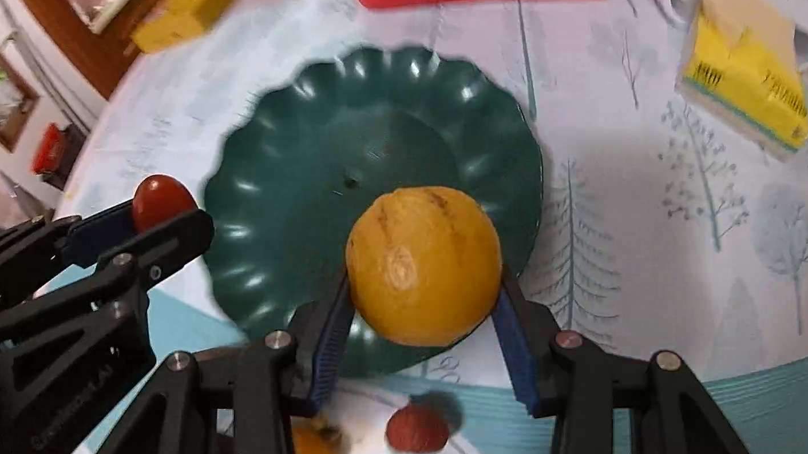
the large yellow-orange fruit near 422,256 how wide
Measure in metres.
Maybe 0.049 m.
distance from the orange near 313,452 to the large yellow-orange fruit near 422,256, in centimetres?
Approximately 14.5 cm.
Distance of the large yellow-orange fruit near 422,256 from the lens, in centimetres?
Maybe 9.7 cm.
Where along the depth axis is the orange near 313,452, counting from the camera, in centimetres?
14.0 cm from the camera.
